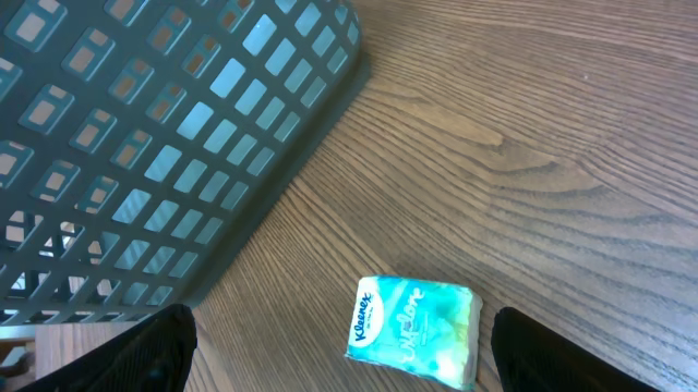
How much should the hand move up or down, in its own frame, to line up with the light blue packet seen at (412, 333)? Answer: The up/down move of the end effector in its own frame that lines it up with the light blue packet seen at (412, 333) is 3.3 inches down.
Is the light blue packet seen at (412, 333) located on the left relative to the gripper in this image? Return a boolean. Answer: false
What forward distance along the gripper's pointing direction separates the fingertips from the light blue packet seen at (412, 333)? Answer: Along the tool axis, the light blue packet seen at (412, 333) sits beyond the tool tip by 3.0 inches.
